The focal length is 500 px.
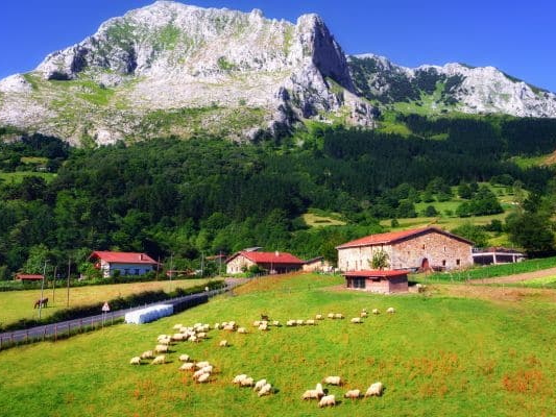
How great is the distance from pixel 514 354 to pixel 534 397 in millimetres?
5650

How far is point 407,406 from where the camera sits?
26.9 m

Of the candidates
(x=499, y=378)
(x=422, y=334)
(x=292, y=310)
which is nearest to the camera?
(x=499, y=378)

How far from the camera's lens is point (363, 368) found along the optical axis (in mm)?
32743

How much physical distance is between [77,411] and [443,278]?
5262 centimetres

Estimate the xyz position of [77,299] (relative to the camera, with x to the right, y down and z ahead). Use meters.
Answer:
(-29.92, 13.67, 74.86)

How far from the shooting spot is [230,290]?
251ft

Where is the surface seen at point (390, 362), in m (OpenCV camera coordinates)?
(7.56, 10.33, 33.21)

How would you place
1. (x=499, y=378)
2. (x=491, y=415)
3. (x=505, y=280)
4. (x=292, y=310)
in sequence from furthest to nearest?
(x=505, y=280) → (x=292, y=310) → (x=499, y=378) → (x=491, y=415)

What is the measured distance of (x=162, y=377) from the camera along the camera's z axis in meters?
33.7

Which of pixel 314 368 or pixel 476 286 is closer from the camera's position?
pixel 314 368

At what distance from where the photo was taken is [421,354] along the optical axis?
33.9 m

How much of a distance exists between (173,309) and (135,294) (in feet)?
52.9

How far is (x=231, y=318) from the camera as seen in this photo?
4990cm

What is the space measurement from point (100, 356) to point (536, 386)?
31422 mm

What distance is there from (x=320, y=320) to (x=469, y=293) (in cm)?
1781

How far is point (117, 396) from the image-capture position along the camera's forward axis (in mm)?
30678

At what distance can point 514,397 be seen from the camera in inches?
1078

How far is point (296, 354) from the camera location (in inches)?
1431

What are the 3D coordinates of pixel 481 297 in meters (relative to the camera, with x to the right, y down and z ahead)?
(20.30, 8.92, 49.23)

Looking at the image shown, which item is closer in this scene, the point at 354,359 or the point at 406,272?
the point at 354,359

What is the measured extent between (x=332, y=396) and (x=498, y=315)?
65.0 feet

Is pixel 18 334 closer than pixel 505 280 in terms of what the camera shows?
Yes
